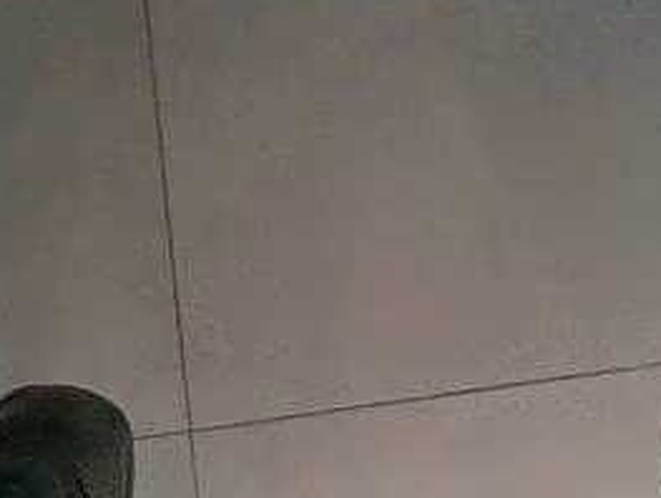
(1) Depth to the spot at pixel (634, 275), please. No need to be exact.
Solution: 0.64 m, roughly.
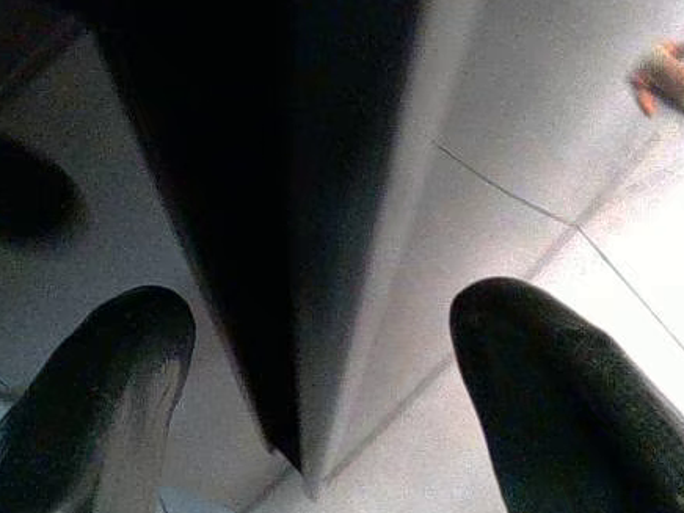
(2) Depth to the spot at pixel (116, 430), please. No need to be exact.
Solution: 0.07 m, roughly.
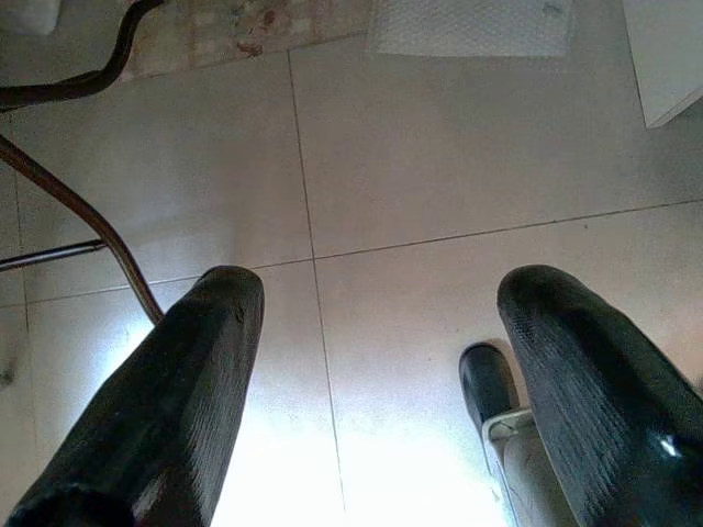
(3) Depth to the spot at pixel (404, 361), please. No need to be exact.
Solution: 0.64 m, roughly.
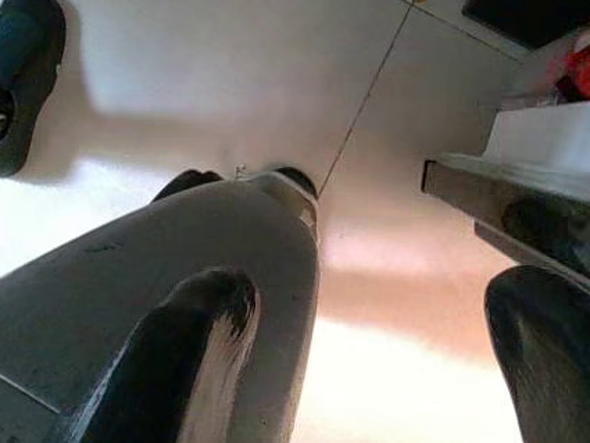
(4) Depth to the spot at pixel (238, 347), please. No need to be exact.
Solution: 0.09 m, roughly.
